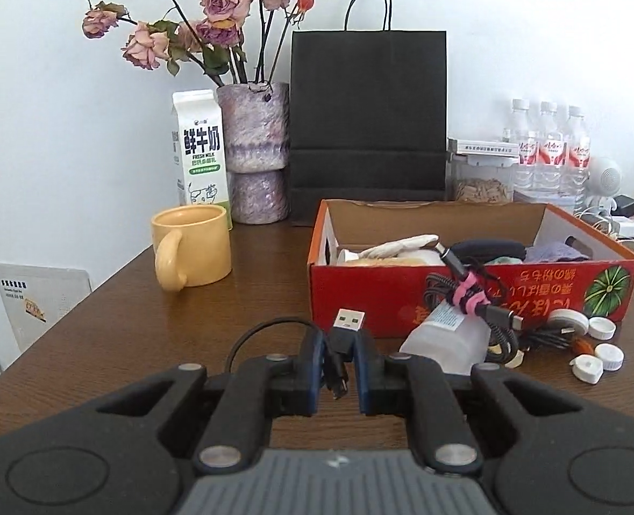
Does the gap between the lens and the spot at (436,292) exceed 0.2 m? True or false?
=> true
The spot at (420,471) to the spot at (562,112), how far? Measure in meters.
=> 0.813
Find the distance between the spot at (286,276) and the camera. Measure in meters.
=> 0.489
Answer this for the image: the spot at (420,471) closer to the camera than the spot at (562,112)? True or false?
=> true
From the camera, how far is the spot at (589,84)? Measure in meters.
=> 0.627
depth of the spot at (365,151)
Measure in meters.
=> 0.631
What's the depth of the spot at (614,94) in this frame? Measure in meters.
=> 0.623
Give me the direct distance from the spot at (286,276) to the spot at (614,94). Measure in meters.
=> 0.766
